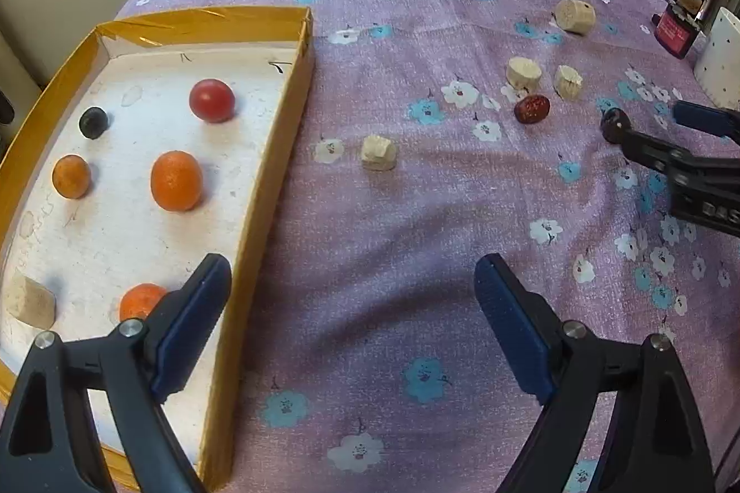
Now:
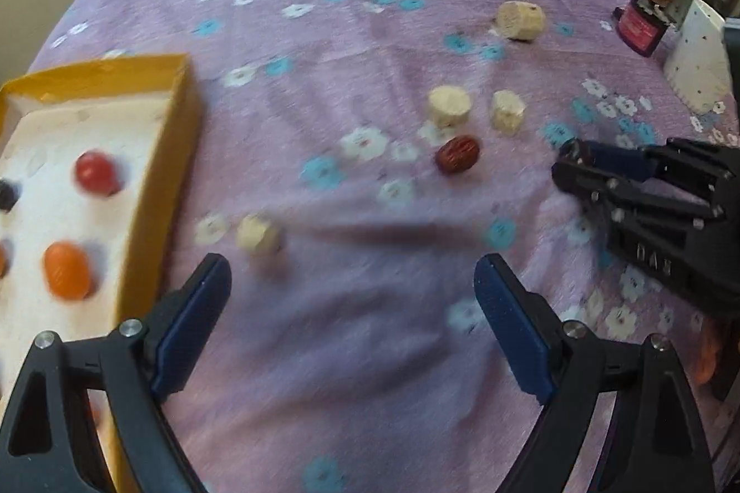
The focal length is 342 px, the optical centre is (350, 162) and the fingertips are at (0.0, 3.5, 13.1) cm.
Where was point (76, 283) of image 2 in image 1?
[187, 192]
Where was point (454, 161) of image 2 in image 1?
[530, 110]
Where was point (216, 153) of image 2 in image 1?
[329, 93]
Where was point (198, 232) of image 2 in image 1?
[317, 153]
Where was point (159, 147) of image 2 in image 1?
[292, 77]
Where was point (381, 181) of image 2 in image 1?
[475, 121]
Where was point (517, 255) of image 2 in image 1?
[581, 190]
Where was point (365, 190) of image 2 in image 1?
[464, 126]
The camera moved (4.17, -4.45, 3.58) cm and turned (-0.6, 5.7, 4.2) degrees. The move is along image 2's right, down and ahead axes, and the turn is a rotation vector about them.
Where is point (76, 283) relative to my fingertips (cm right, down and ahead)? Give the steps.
Match in image 1: (187, 192)
Lens distortion: too large to triangulate
Depth by eye ≈ 13.0 cm
Right of the camera ≈ -14.7 cm
Down from the camera ≈ 6.4 cm
From the fingertips = (right, down, depth) − fingertips = (-14.7, 6.4, 13.0) − (0.0, 3.5, 13.1) = (-14.7, 2.9, -0.1) cm
Between the fingers? no
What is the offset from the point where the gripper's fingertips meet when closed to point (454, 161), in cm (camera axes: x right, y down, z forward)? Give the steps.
Match in image 1: (530, 110)
Lens distortion: too large to triangulate
Depth by eye ≈ 18.3 cm
Right of the camera = (x − centre x) × depth / focal length = (454 − 350) × 18.3 / 342 = 5.6 cm
Down from the camera = (y − centre y) × depth / focal length = (161 − 162) × 18.3 / 342 = -0.1 cm
From the fingertips = (right, down, depth) − fingertips = (5.6, -0.1, 18.3) − (0.0, 3.5, 13.1) = (5.6, -3.6, 5.2) cm
Between the fingers? no
